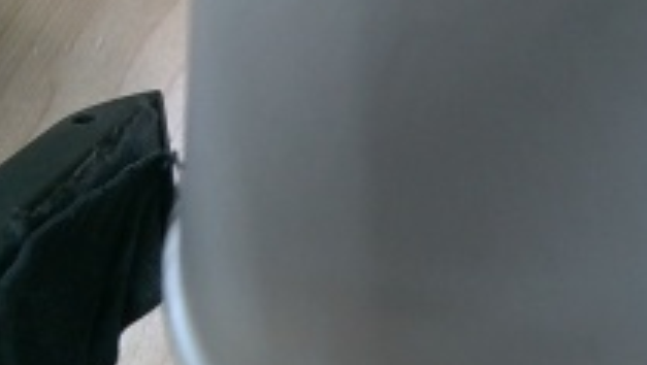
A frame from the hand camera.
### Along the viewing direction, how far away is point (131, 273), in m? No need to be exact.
Point (131, 273) sits about 0.08 meters away.

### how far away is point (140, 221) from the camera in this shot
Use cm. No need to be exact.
Looks like 8 centimeters.

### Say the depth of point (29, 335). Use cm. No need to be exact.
Approximately 7 centimeters.

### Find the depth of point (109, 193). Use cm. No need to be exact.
I'd estimate 8 centimeters.

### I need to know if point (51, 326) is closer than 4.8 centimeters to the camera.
no

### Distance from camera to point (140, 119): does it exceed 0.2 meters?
no

